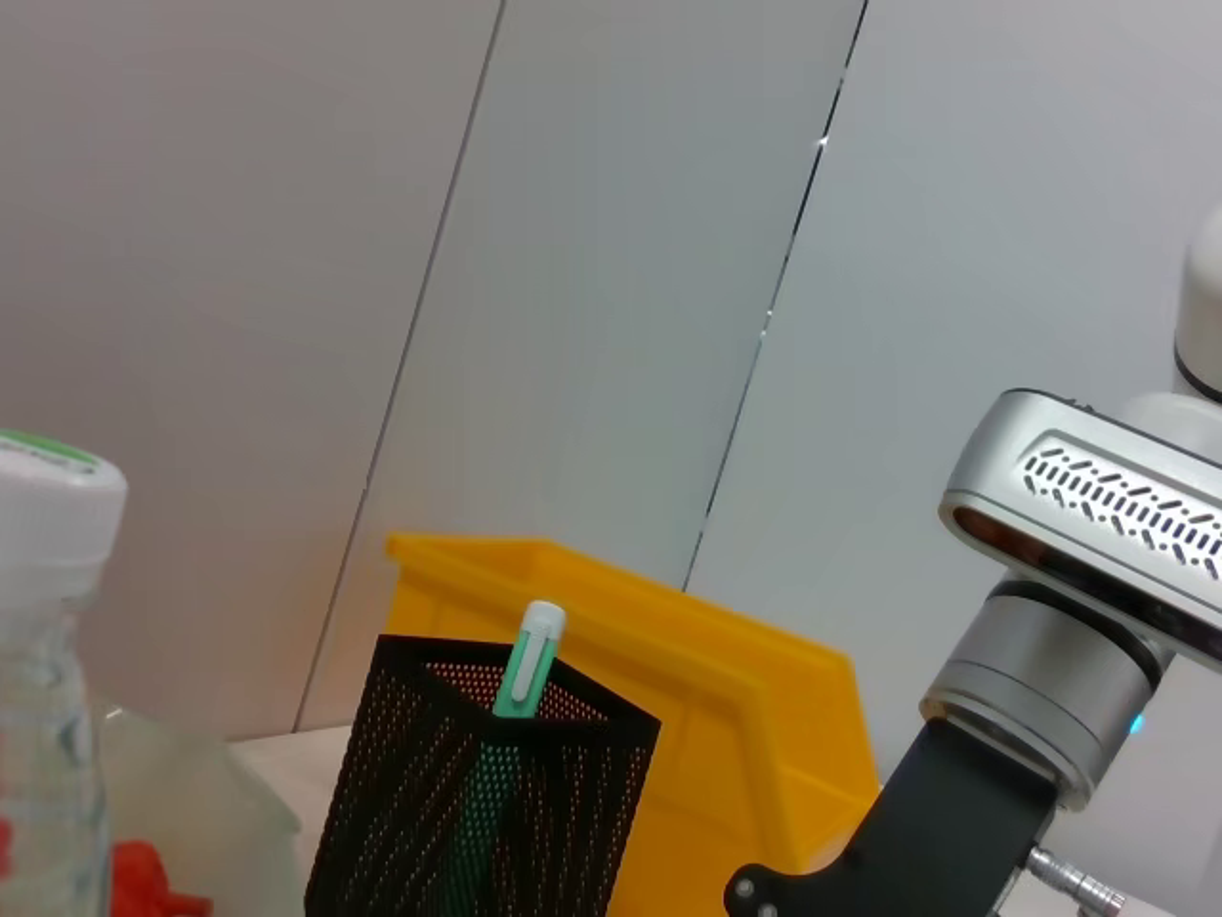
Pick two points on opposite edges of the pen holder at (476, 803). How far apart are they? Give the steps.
Real size: about 9.7 cm
Opposite edges: (347, 752), (629, 834)
Apparent size = sqrt((629 - 347)^2 + (834 - 752)^2) = 294 px
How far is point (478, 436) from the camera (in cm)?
65.1
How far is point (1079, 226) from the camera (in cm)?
82.7
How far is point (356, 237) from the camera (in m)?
0.530
